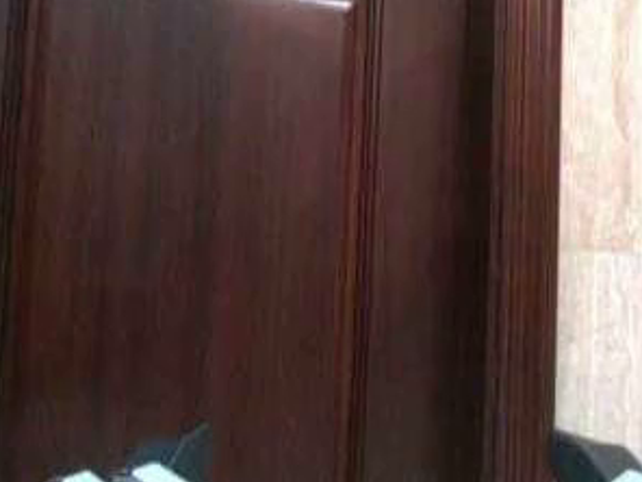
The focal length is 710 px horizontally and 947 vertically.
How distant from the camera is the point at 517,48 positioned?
31.02 inches

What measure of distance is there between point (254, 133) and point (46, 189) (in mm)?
246

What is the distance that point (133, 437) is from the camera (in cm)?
82.7

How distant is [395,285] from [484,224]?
0.13 metres

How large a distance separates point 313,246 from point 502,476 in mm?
295

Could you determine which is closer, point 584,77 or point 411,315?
point 584,77

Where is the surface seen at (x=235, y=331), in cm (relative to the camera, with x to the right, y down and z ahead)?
(-9.9, 8.0, 84.8)

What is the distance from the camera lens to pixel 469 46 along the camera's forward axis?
2.885 ft

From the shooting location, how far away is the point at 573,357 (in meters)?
0.79

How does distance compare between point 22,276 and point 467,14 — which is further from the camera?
point 467,14

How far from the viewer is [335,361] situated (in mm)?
861

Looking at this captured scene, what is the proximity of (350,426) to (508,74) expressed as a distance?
36.4 centimetres

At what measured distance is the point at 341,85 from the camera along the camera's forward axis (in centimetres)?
87.7

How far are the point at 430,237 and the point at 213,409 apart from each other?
306 millimetres

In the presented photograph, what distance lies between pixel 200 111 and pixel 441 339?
0.36 metres

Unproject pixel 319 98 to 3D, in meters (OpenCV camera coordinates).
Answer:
(0.001, -0.133, 0.873)

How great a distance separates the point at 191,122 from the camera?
85.2 centimetres

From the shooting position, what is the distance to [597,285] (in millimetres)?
796

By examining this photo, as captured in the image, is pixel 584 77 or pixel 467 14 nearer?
pixel 584 77

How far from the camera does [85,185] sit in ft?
2.73

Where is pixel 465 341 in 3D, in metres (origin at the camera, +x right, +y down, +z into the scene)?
(0.176, 0.090, 0.844)
